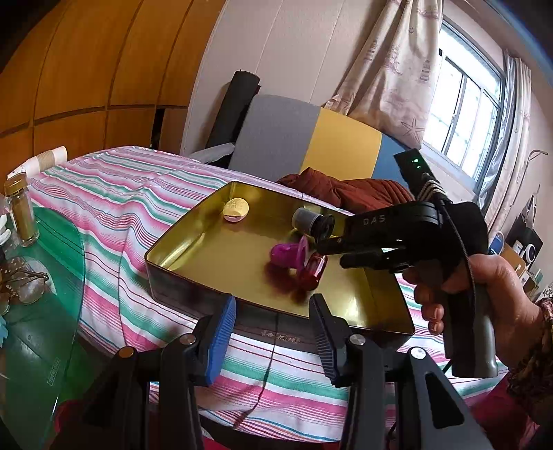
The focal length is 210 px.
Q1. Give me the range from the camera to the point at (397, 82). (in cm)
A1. It's about 77.1 centimeters away.

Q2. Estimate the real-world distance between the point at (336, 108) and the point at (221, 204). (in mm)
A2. About 1129 millimeters, straight-line.

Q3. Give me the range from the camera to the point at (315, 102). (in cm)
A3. It's 109.2 centimeters away.

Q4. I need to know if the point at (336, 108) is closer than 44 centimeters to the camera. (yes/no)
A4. No.

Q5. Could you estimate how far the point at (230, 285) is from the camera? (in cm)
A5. 23.3 centimeters.

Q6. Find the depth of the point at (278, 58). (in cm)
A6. Around 96.3 centimeters.

